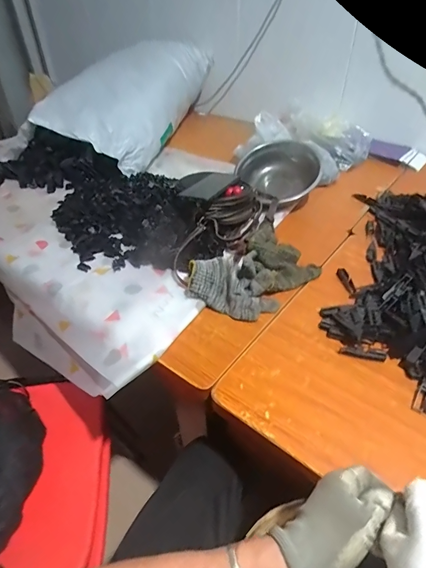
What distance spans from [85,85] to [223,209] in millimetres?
682

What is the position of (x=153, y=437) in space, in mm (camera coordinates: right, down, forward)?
(-160, 414, 975)

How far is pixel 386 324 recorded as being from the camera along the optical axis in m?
0.555

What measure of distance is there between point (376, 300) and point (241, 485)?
0.366 m

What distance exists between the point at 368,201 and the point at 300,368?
53.5 cm

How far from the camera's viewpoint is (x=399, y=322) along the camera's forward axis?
55.2 centimetres

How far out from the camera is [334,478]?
352 millimetres

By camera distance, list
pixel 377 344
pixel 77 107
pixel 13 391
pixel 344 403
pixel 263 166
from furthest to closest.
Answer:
pixel 77 107 > pixel 263 166 > pixel 13 391 > pixel 377 344 > pixel 344 403

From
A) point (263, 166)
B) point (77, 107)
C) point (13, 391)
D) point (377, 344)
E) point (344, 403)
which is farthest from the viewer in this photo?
point (77, 107)

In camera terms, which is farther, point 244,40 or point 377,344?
point 244,40

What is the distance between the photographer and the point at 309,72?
1.111m

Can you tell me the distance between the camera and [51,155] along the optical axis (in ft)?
3.215

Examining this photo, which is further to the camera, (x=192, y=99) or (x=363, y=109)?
(x=192, y=99)

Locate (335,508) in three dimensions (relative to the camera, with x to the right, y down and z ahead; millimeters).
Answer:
(110, 202, 324)

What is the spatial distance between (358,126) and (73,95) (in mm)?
831

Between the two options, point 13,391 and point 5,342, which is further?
point 5,342

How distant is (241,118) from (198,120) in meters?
0.167

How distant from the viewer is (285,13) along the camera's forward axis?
1.100m

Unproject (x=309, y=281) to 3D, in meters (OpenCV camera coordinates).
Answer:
(0.177, -0.005, 0.665)

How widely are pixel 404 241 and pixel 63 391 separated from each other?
0.737 m

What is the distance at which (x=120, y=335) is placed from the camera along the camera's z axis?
0.581 m

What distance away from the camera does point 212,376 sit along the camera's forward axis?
519mm

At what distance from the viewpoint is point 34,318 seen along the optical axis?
0.721 meters
